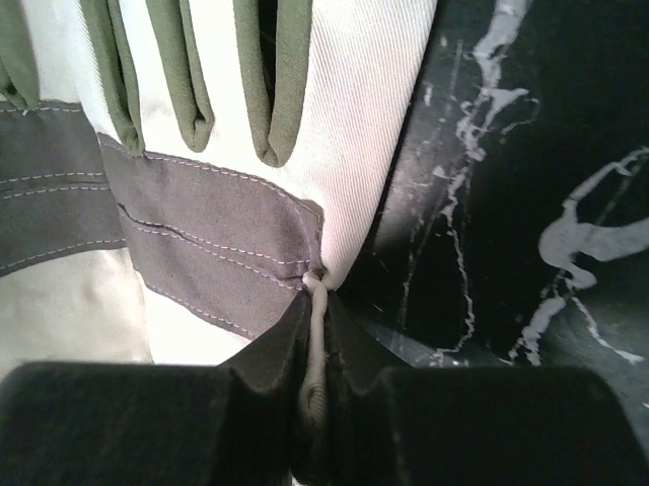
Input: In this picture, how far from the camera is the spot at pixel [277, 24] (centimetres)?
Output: 10.0 centimetres
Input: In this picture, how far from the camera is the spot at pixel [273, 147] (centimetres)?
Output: 12.0 centimetres
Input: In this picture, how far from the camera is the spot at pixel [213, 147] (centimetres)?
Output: 13.8 centimetres
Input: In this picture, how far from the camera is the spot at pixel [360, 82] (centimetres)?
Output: 9.9 centimetres
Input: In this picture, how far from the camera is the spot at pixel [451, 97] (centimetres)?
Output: 9.5 centimetres
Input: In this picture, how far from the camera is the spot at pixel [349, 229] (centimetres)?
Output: 12.4 centimetres
